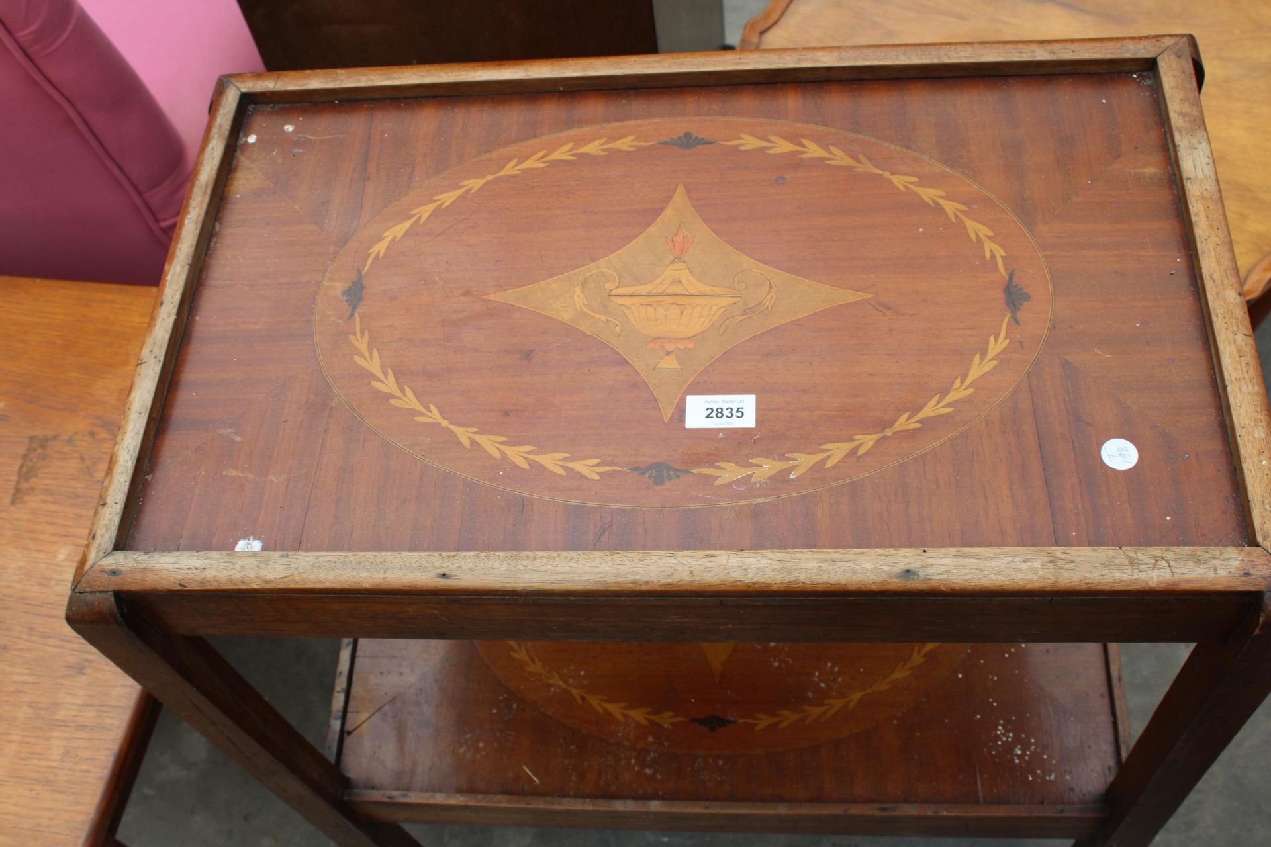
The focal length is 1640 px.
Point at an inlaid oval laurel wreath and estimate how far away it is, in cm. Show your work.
Pixel: (719, 468)
Opposite edges: (353, 341), (1025, 295)
Size in pixels = sqrt((1025 - 353)^2 + (341 - 295)^2) = 674 px
Real size: about 40.1 cm
Depth = focal length * real size / size in pixels = 1640 * 40.1 / 674 = 97.6 cm
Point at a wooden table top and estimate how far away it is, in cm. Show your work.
Pixel: (678, 287)
Opposite edges: (182, 348), (1196, 310)
Size in pixels = sqrt((1196 - 182)^2 + (348 - 310)^2) = 1015 px
Real size: about 62.2 cm
Depth = focal length * real size / size in pixels = 1640 * 62.2 / 1015 = 100.5 cm
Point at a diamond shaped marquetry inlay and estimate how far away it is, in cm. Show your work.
Pixel: (675, 300)
Opposite edges: (488, 296), (866, 296)
Size in pixels = 866 - 488 = 378 px
Real size: about 23.5 cm
Depth = focal length * real size / size in pixels = 1640 * 23.5 / 378 = 102.0 cm
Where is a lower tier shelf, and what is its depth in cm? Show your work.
Pixel: (735, 736)
Opposite edges: (334, 729), (1123, 742)
Size in pixels = sqrt((1123 - 334)^2 + (742 - 729)^2) = 789 px
Real size: about 57.5 cm
Depth = focal length * real size / size in pixels = 1640 * 57.5 / 789 = 119.5 cm
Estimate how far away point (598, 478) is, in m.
0.948
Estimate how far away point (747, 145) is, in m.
1.083
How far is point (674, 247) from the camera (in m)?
1.041
